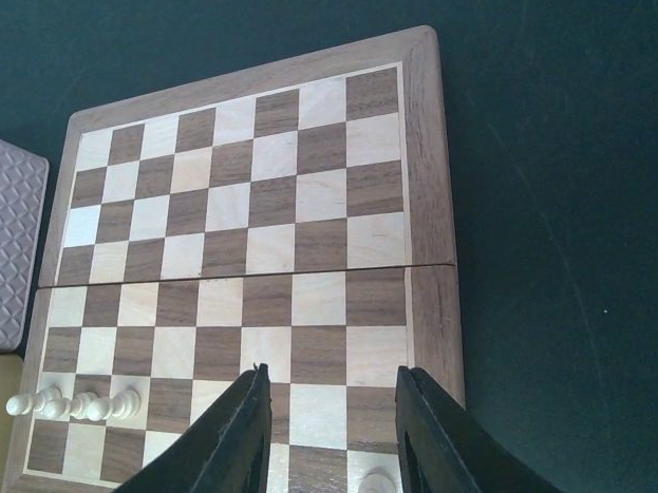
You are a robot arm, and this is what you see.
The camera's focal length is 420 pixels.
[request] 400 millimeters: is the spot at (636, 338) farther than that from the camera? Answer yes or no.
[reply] no
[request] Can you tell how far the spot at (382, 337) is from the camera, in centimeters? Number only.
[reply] 20.4
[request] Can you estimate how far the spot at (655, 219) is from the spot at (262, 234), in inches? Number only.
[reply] 7.9
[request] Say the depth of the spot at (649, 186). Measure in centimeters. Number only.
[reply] 20.4
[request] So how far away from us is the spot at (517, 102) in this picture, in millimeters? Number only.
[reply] 236
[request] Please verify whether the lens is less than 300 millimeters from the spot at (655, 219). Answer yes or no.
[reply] yes
